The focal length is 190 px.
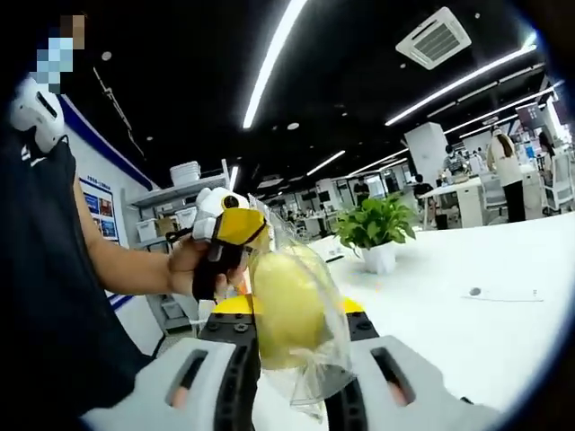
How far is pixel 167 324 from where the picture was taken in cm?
182.3

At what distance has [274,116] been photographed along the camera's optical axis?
3033 millimetres

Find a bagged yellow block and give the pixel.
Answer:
(287, 310)

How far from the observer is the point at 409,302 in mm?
429

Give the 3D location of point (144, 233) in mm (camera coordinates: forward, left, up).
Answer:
(1816, 1772, -255)

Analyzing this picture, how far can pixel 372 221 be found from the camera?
678 mm

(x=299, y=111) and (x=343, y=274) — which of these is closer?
(x=343, y=274)

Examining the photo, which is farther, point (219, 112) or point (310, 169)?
point (310, 169)

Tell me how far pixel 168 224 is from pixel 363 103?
385.8 cm

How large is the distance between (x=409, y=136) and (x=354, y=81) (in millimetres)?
3485

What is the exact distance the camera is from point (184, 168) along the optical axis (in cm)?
219.5

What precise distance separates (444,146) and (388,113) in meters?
2.390

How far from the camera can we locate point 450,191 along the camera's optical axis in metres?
2.236

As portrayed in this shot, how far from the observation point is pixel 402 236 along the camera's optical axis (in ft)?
2.105

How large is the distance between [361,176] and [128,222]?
5.971 metres

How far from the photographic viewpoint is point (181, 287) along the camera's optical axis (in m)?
0.226

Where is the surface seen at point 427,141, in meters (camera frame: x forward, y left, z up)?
(4.125, -4.021, 2.060)

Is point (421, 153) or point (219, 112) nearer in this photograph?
point (219, 112)
